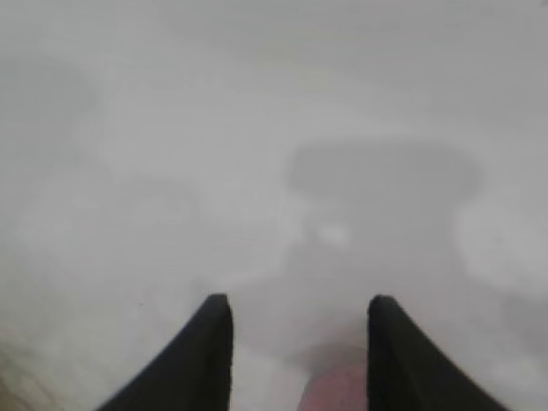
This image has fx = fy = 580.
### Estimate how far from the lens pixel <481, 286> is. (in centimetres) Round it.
approx. 28 centimetres

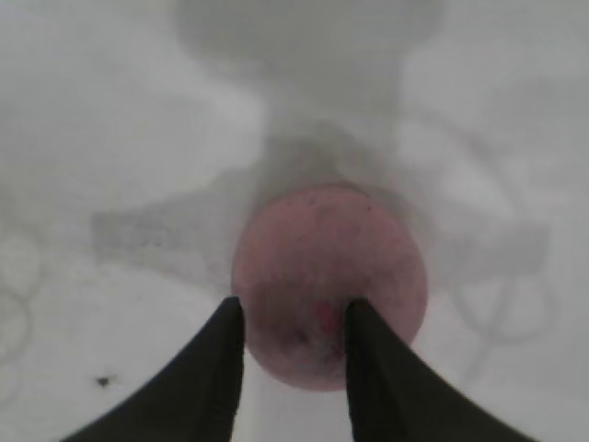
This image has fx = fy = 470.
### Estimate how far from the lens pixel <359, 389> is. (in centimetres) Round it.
approx. 11 centimetres

